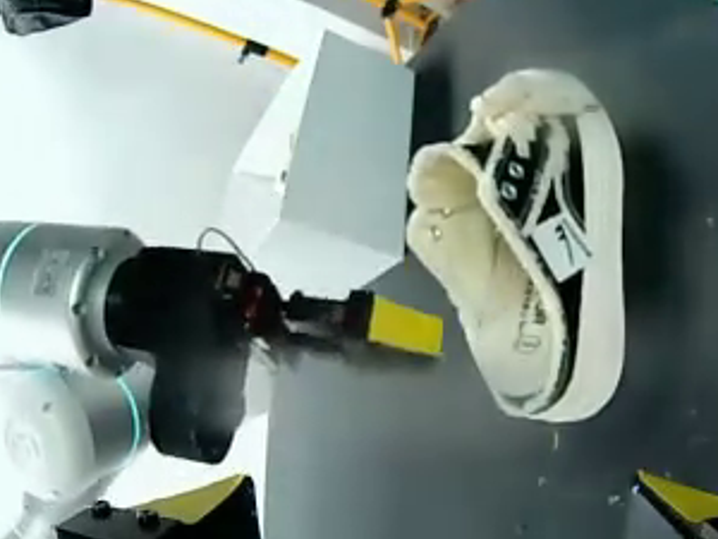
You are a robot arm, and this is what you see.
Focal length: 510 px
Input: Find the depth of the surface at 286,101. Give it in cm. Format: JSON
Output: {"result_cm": 71.3}
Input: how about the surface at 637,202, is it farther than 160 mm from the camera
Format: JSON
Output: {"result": true}
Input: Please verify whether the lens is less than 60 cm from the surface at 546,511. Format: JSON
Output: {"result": true}
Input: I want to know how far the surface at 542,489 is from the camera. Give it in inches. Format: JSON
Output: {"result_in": 11.3}
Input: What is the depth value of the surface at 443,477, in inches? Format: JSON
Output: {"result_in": 14.9}
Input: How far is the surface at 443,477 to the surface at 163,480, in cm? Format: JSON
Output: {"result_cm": 129.2}
